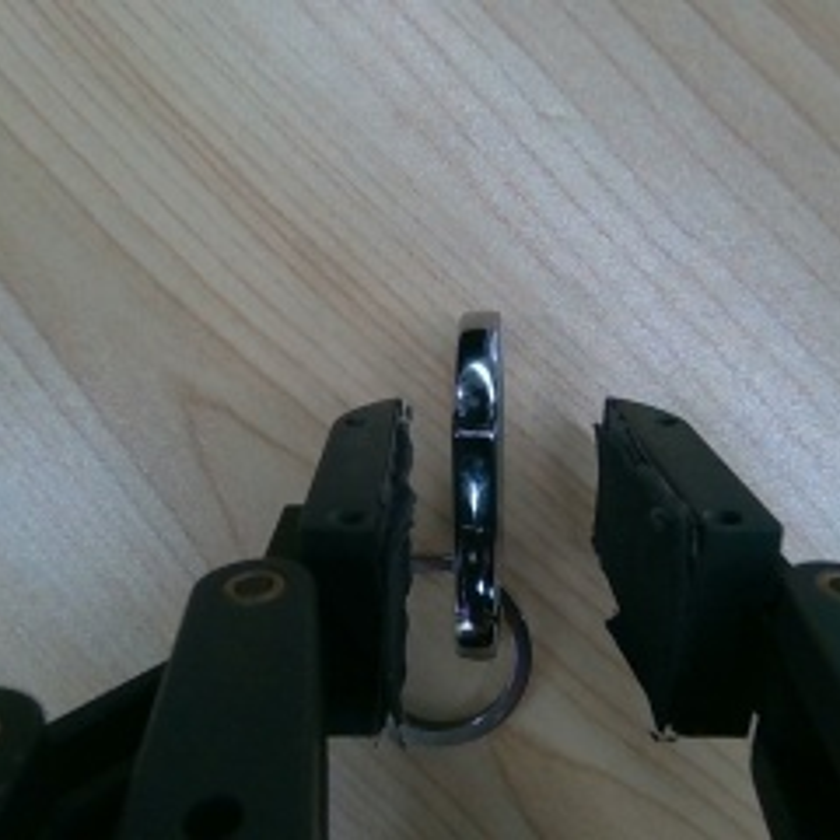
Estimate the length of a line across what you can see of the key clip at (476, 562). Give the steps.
Actual size ~ 6.5 cm
Edges: (461, 743), (497, 318)
Size in the image = sqrt((497 - 461)**2 + (743 - 318)**2) = 427 px
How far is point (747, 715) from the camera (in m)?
0.08
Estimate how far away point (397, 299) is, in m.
0.12
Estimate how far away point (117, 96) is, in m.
0.12
